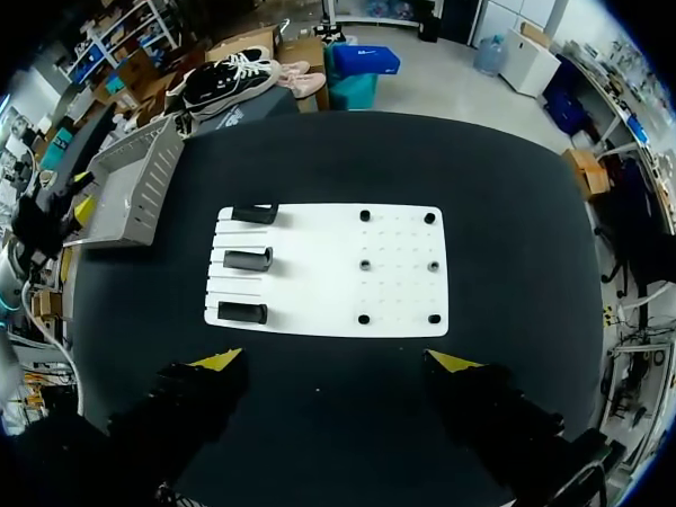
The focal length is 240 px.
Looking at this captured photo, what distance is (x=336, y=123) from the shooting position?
34.5 cm

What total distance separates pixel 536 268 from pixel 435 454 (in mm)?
295

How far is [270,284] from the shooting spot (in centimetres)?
27.1

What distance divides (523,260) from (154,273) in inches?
21.86

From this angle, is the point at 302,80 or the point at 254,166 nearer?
the point at 254,166

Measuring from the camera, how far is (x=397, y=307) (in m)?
0.254

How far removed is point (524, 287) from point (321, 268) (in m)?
0.279

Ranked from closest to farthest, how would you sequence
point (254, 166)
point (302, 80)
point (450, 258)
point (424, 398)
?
point (424, 398), point (450, 258), point (254, 166), point (302, 80)

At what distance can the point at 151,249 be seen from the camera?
12.12 inches

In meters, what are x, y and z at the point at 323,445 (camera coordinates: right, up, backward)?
(-0.017, -0.233, -0.219)

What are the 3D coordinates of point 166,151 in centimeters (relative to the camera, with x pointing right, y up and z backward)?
(-30.5, 18.8, -31.5)

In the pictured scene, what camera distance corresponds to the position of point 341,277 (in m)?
0.267

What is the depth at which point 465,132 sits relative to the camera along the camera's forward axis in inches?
13.02

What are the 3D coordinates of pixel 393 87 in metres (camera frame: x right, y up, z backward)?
(0.408, 1.229, -1.404)

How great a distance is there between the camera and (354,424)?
22.6 centimetres

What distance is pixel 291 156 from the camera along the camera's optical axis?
330mm

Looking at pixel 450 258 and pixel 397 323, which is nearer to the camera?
pixel 397 323

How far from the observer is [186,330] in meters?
0.267

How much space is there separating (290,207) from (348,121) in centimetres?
18.3

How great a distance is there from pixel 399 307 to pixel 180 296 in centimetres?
29.3

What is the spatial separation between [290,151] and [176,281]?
0.258 metres

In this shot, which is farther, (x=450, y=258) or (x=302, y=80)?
(x=302, y=80)

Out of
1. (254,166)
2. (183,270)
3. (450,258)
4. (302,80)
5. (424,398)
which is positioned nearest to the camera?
(424,398)
